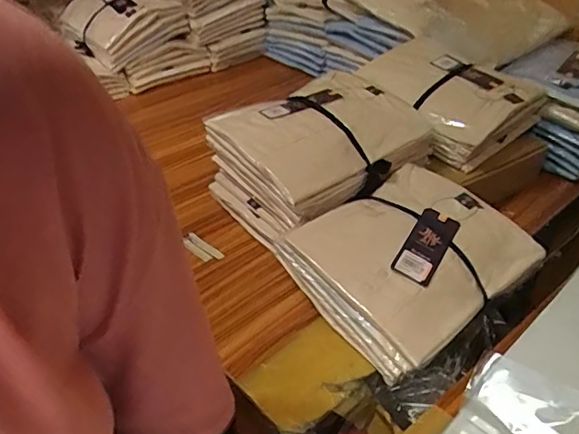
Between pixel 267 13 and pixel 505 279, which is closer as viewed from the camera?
pixel 505 279

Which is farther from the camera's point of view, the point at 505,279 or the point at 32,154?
the point at 505,279

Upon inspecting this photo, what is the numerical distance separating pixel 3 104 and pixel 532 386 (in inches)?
19.16

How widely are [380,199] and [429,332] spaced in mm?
200

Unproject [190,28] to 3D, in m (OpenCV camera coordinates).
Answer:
(-0.236, -0.449, 1.193)

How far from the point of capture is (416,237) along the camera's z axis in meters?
0.59

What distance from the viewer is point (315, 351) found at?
580 mm

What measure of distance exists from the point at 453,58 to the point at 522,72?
13.9 cm

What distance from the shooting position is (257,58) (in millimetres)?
1355

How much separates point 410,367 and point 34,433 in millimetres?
388

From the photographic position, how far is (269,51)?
52.11 inches

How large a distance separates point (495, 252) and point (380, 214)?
0.467 feet

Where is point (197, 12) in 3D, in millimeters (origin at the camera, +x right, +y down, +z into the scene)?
(-215, -477, 1171)

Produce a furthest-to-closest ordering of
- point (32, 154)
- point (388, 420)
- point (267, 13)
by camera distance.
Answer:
point (267, 13) → point (388, 420) → point (32, 154)

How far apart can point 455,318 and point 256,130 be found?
34.6cm

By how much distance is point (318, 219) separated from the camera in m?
0.61

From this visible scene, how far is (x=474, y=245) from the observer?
1.957ft

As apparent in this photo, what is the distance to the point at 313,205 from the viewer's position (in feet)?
2.03

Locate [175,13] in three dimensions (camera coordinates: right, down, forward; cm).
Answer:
(-26.3, -47.3, 116.4)

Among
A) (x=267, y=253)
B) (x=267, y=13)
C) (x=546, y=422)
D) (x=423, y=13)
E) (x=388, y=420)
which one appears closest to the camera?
(x=546, y=422)

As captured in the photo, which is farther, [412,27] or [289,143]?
[412,27]

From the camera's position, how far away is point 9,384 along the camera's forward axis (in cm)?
18.1

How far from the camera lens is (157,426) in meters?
0.35
